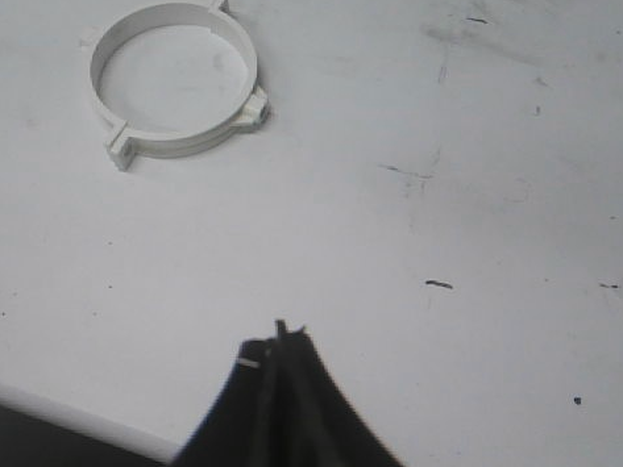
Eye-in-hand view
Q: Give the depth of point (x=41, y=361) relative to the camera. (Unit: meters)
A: It's roughly 0.359 meters from the lens.
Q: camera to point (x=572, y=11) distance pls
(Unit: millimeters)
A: It's about 489 millimeters away.
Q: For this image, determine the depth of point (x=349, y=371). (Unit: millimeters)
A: Its depth is about 364 millimeters.
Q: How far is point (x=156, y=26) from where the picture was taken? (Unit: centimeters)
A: It's roughly 47.2 centimeters from the lens.
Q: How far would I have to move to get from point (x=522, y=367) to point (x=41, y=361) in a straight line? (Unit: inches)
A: About 10.5 inches, straight-line.
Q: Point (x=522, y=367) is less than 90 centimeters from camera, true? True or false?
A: True
